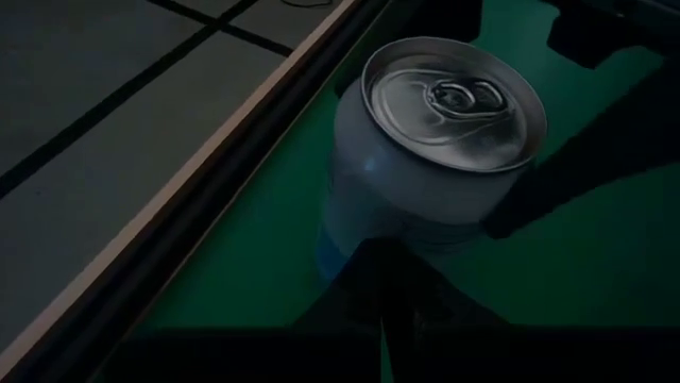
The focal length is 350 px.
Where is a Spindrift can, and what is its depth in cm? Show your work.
Position in the image: (442, 126)
Edge pixels: (337, 112), (481, 218)
Size in the image = sqrt((481 - 337)^2 + (218 - 112)^2) = 179 px
Actual size ≈ 5.1 cm
Distance = focal length * actual size / size in the image = 350 * 5.1 / 179 = 10.0 cm
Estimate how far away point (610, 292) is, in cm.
20.9
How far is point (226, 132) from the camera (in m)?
0.227
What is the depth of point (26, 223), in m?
1.048
